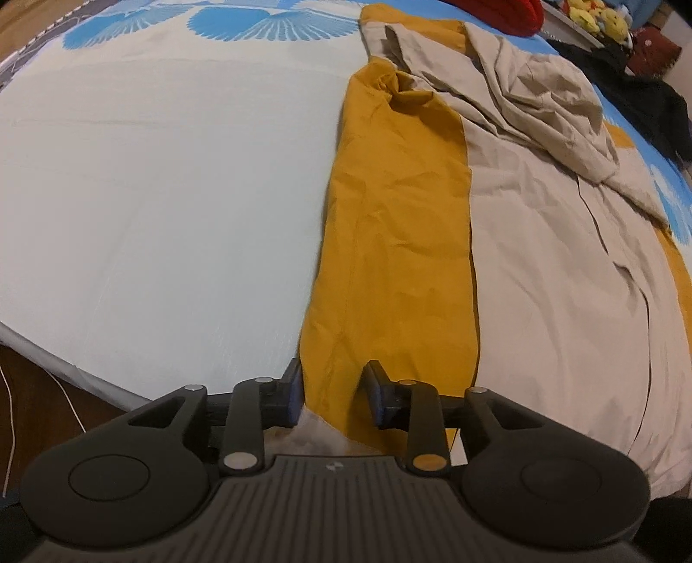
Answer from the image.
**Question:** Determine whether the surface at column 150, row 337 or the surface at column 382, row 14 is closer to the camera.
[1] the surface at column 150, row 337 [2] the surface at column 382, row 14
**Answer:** [1] the surface at column 150, row 337

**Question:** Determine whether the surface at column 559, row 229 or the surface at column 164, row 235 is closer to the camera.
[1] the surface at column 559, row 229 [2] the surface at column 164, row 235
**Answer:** [2] the surface at column 164, row 235

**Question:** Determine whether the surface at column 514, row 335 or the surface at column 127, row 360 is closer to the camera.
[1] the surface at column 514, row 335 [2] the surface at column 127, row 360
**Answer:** [2] the surface at column 127, row 360

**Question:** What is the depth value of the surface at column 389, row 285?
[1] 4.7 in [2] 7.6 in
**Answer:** [2] 7.6 in

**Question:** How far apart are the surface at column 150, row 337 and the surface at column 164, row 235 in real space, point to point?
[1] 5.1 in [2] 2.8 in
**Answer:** [2] 2.8 in

